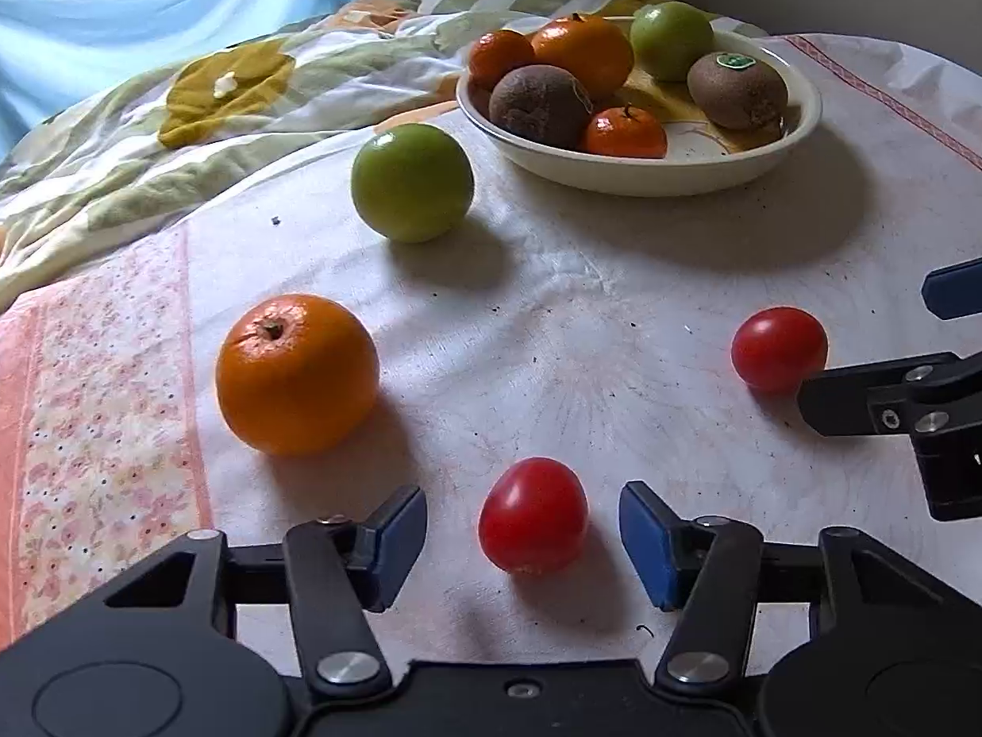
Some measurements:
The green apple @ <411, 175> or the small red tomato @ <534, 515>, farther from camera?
the green apple
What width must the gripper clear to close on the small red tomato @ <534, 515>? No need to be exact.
around 1 in
